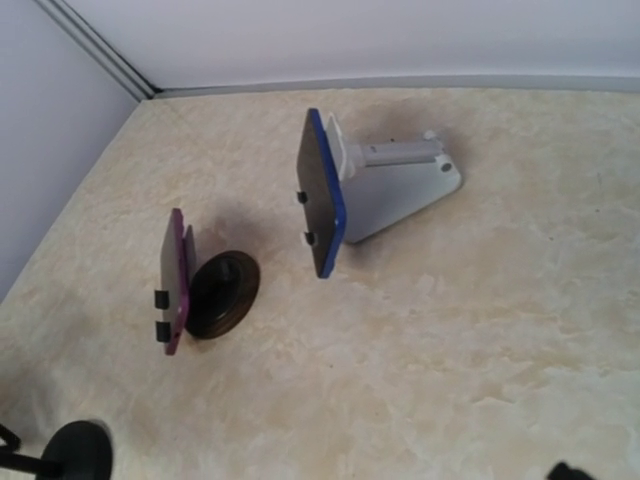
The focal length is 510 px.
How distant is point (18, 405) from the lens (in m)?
0.588

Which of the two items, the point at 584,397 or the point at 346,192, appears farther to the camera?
the point at 346,192

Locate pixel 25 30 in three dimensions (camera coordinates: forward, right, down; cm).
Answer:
(77.9, -50.4, -36.5)

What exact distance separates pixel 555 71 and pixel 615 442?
1.070ft

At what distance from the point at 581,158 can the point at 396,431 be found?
240 mm

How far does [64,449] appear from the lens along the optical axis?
0.466m

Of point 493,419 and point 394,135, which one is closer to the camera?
point 493,419

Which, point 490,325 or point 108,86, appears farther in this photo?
point 108,86

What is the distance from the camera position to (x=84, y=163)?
900 mm

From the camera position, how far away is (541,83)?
42.2 cm

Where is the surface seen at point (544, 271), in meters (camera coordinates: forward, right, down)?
(0.325, 0.154, 0.021)

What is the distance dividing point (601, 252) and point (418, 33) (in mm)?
286

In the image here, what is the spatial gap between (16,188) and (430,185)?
73.9 centimetres

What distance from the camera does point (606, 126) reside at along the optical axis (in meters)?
0.356

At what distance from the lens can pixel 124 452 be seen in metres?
0.442

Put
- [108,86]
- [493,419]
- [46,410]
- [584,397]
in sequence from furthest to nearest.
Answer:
[108,86]
[46,410]
[493,419]
[584,397]

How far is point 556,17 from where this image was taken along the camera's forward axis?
0.378m

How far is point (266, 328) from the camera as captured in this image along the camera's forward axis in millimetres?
434

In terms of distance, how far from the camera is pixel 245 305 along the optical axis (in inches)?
17.90

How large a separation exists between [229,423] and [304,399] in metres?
0.072

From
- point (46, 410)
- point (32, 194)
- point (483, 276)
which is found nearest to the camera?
point (483, 276)

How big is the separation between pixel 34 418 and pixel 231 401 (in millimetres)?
317

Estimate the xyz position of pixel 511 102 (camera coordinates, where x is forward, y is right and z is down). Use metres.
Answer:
(0.421, 0.172, -0.121)
